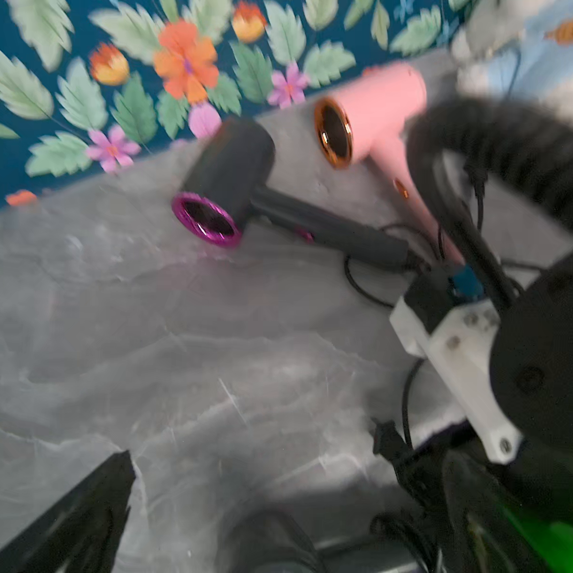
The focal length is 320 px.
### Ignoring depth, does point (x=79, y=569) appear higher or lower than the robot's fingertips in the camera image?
lower

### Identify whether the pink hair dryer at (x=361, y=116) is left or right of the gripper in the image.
right

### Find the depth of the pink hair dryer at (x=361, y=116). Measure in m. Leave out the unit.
0.34

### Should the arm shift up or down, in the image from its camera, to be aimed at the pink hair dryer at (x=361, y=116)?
up

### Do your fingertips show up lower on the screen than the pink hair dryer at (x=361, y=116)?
yes

